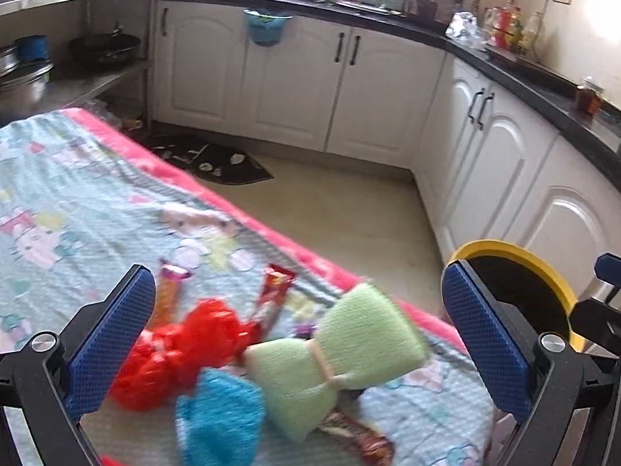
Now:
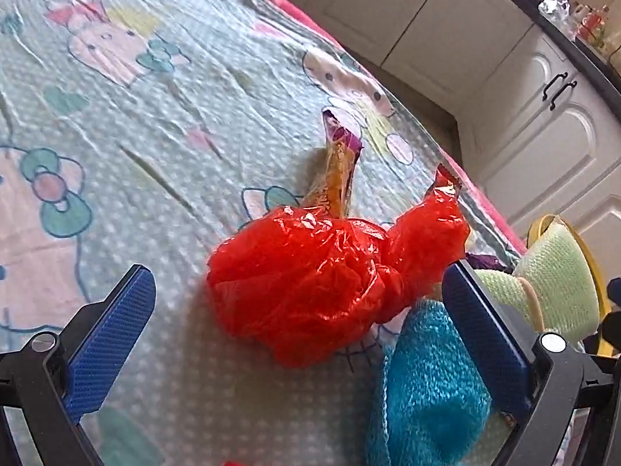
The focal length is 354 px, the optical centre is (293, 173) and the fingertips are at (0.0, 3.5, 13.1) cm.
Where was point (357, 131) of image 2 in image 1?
[196, 261]
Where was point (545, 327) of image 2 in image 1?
[333, 375]
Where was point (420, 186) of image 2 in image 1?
[258, 284]
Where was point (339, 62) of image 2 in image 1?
[191, 207]
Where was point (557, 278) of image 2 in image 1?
[346, 333]
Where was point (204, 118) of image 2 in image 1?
[94, 280]
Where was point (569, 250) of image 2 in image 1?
[364, 304]
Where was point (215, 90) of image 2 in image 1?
[100, 260]
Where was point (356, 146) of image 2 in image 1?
[180, 277]
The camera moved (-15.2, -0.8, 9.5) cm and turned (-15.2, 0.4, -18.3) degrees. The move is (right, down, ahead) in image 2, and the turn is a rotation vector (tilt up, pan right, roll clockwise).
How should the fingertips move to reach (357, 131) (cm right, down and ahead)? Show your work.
Same point in image 1: (196, 261)
Lens distortion: small
With the camera's turn undone = (196, 261) rotated by (15.2, -0.4, 18.3) degrees = (188, 133)
Disparity in x = 188 - 357 = -169 px
Pixels from centre = 188 - 293 = -105 px
Depth = (focal length * move right - pixels from centre * move ahead) / disparity = (354 * (-15.2) - (-105) * 9.5) / (-169) = (-5380.8 - (-997.5)) / (-169) = -4383.3 / (-169) = 25.9 cm
Right of the camera = (x - centre x) * depth / focal length = (357 - 293) * 25.9 / 354 = 4.7 cm
Down from the camera = (y - centre y) * depth / focal length = (131 - 173) * 25.9 / 354 = -3.1 cm
From the fingertips = (right, down, depth) - fingertips = (4.7, -3.1, 25.9) - (0.0, 3.5, 13.1) = (4.7, -6.6, 12.8) cm
Between the fingers? no
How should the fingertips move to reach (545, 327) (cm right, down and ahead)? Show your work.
Same point in image 1: (333, 375)
Lens distortion: too large to triangulate
Depth by eye: about 14.9 cm
Right of the camera: about 14.3 cm
Down from the camera: about 8.7 cm
From the fingertips = (right, down, depth) - fingertips = (14.3, 8.7, 14.9) - (0.0, 3.5, 13.1) = (14.3, 5.2, 1.8) cm
Between the fingers? no
